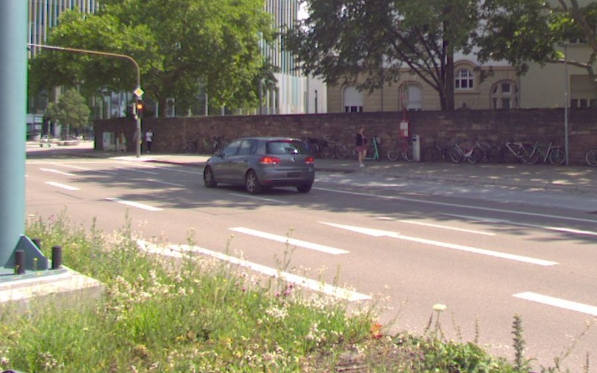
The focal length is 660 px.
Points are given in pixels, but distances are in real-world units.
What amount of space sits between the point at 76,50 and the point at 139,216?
3475 cm

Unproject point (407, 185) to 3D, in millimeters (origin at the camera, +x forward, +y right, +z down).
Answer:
(21829, 3598, -36)

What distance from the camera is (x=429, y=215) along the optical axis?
13.3 m

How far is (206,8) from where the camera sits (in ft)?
148

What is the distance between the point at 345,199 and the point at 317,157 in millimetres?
1261

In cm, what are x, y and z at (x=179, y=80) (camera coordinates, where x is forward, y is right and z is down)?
(5162, -903, -791)

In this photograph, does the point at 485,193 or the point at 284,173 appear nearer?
the point at 284,173

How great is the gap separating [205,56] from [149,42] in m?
4.22

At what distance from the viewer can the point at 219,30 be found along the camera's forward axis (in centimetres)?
4345

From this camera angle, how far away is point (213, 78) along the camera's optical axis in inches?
2082

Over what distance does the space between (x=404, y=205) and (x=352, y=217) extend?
133 inches

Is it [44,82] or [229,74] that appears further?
[229,74]

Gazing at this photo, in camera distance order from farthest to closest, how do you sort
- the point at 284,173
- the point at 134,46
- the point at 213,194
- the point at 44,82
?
the point at 44,82 → the point at 134,46 → the point at 213,194 → the point at 284,173

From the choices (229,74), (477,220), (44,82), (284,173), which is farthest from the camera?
(229,74)

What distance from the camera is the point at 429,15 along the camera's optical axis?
820 inches

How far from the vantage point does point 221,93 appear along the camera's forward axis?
52.3m

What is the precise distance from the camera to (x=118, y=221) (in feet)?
39.9

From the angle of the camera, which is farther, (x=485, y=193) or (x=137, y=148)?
(x=137, y=148)

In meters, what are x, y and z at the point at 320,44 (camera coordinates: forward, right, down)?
(29.35, 1.00, -6.18)

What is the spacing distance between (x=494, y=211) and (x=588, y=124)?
39.8 feet

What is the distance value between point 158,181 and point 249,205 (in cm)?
918

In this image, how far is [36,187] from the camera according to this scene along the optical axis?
2055 centimetres

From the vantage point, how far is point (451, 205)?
51.3 ft
